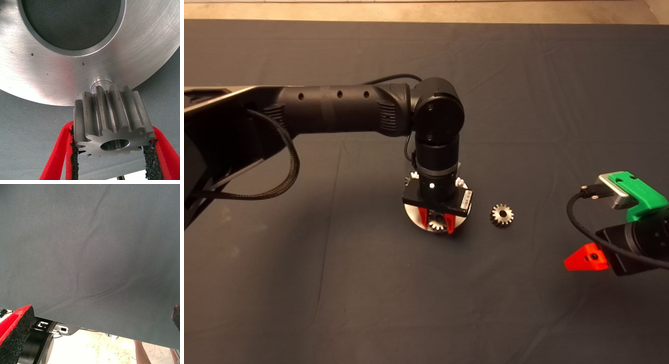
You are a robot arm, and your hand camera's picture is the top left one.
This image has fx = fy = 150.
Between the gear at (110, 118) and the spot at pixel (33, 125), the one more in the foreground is the gear at (110, 118).
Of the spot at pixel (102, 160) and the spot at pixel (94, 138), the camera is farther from the spot at pixel (102, 160).
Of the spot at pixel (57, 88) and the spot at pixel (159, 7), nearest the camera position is the spot at pixel (159, 7).
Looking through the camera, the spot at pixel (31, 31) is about 7.6 cm away.
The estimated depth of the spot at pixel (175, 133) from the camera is 18.1 cm.
